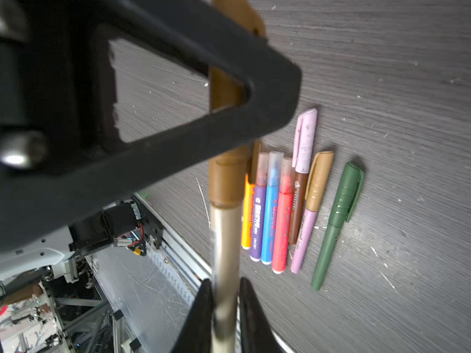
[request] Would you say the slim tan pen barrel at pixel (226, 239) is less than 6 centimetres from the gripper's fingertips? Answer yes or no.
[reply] yes
